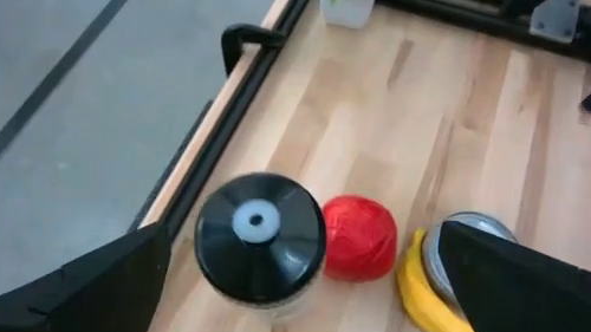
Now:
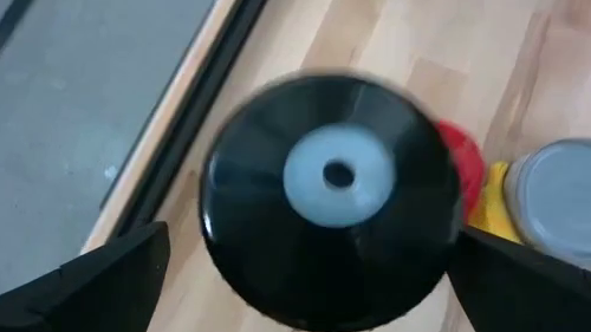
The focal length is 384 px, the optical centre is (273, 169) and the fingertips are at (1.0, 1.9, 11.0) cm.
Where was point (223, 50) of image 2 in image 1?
[212, 148]
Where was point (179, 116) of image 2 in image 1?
[177, 196]
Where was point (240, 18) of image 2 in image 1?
[224, 126]
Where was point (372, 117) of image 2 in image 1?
[276, 197]
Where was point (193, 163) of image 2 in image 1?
[187, 232]
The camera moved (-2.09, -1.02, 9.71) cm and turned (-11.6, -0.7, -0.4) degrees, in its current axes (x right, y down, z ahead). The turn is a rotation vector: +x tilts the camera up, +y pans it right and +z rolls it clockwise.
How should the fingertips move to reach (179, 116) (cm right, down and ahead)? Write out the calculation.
Same point in image 1: (177, 196)
Lens distortion: small
With the camera's turn undone = (177, 196) rotated by (11.6, 0.7, 0.4) degrees = (181, 117)
Shift in x = 181 - 179 = 2 px, too small to triangulate
Depth ≈ 30.9 cm
Right of the camera = (x - centre x) × depth / focal length = (179 - 273) × 30.9 / 384 = -7.6 cm
Down from the camera = (y - centre y) × depth / focal length = (116 - 169) × 30.9 / 384 = -4.3 cm
Offset = (right, down, depth) - fingertips = (-7.6, -4.3, 30.9) - (1.0, 1.9, 11.0) = (-8.6, -6.2, 19.9) cm
Between the fingers? no
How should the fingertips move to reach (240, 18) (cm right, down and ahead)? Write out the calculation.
Same point in image 1: (224, 126)
Lens distortion: small
With the camera's turn undone = (224, 126) rotated by (11.6, 0.7, 0.4) degrees = (227, 44)
Shift in y = 44 - 18 = 26 px
Pixels from centre = 44 - 169 = -125 px
Depth = (focal length × move down - pixels from centre × move ahead) / shift = (384 × (-1.02) - (-125) × 9.71) / 26 = (-391.68 - (-1213.75)) / 26 = 822.07 / 26 = 31.6 cm
Right of the camera = (x - centre x) × depth / focal length = (240 - 273) × 31.6 / 384 = -2.7 cm
Down from the camera = (y - centre y) × depth / focal length = (18 - 169) × 31.6 / 384 = -12.4 cm
Offset = (right, down, depth) - fingertips = (-2.7, -12.4, 31.6) - (1.0, 1.9, 11.0) = (-3.7, -14.3, 20.6) cm
Between the fingers? no
